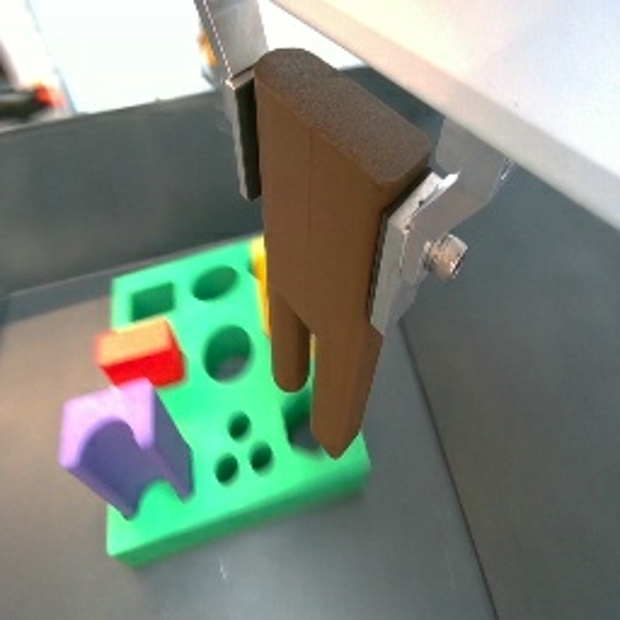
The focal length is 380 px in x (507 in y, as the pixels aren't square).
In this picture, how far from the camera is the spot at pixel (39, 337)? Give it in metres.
approx. 0.465 m
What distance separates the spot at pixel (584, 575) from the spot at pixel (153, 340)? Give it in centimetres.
approx. 37.5 cm
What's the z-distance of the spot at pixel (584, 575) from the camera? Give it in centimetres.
approx. 28.2 cm
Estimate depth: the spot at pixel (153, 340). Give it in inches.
approx. 13.4 in
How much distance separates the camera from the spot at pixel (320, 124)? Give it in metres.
approx. 0.109 m
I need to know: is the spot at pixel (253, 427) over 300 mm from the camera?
yes
